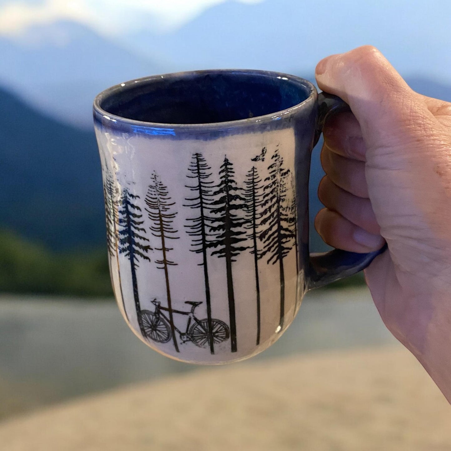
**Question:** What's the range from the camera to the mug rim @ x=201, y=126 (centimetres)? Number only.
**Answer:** 26

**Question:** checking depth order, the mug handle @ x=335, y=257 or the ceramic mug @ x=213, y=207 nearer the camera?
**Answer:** ceramic mug

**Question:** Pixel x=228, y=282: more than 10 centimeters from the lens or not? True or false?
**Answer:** true

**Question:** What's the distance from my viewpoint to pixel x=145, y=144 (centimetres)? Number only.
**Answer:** 27

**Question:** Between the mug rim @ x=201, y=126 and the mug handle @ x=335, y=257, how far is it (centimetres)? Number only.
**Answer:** 10

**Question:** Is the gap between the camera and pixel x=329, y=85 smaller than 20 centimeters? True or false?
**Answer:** false

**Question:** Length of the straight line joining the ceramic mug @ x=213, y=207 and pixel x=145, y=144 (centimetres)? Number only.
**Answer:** 3

